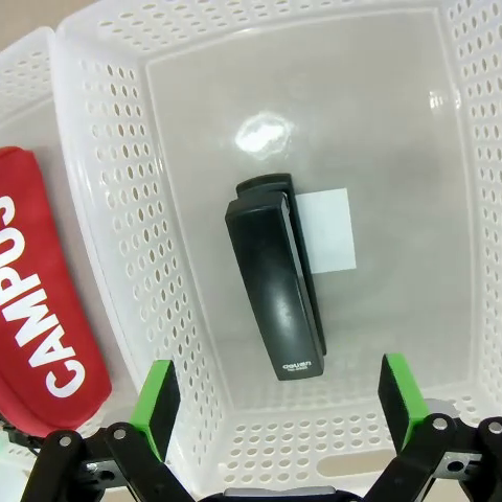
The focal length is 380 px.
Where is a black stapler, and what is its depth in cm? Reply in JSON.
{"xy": [275, 292], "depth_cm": 19.0}
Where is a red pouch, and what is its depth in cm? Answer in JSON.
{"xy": [17, 304], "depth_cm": 21.3}
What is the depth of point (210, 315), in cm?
25.4
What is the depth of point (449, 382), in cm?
24.8
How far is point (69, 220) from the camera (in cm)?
24.5
